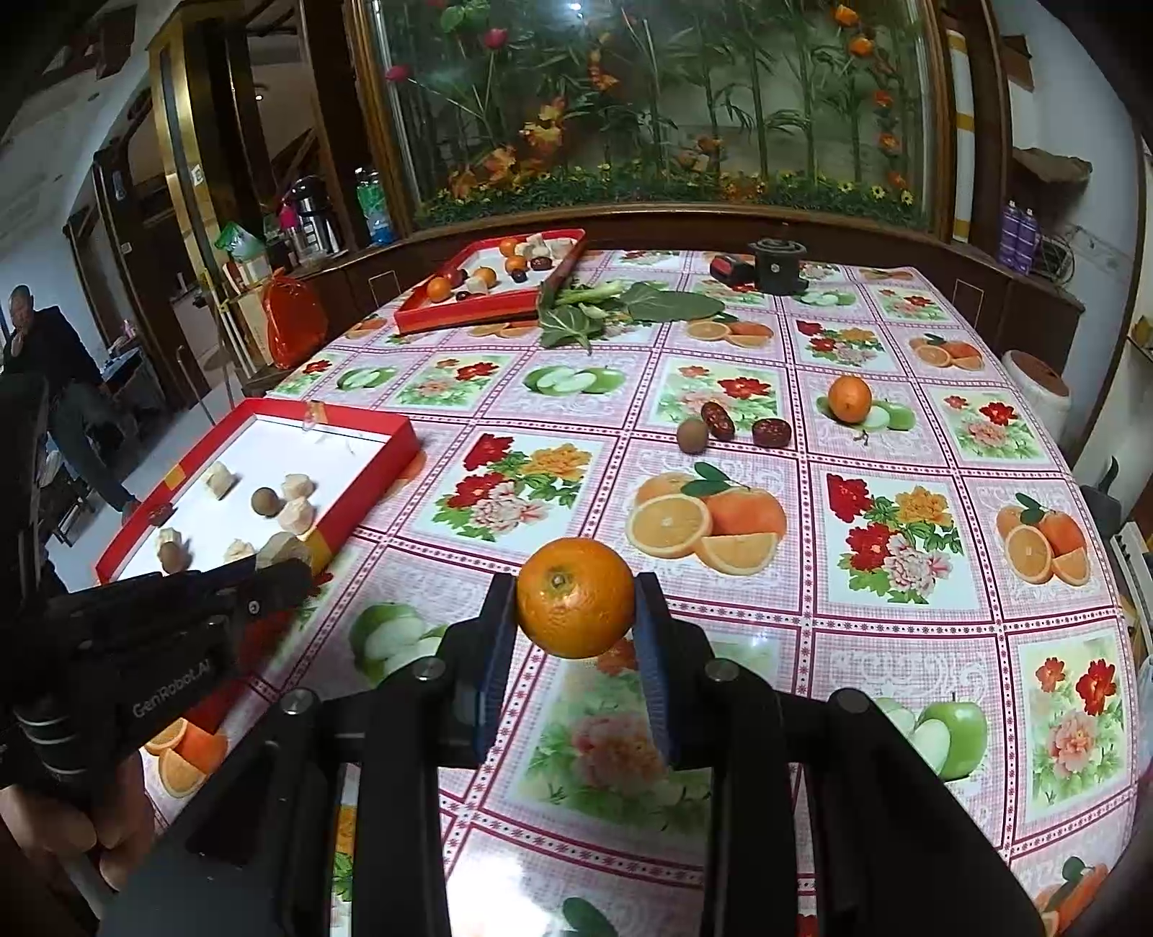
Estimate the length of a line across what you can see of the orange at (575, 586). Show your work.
Actual size ≈ 3.2 cm
Opposite edges: (575, 537), (575, 659)
Size in the image = 659 − 537 = 122 px
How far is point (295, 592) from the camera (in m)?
0.159
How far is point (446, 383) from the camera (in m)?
0.401
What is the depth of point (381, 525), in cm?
27.1
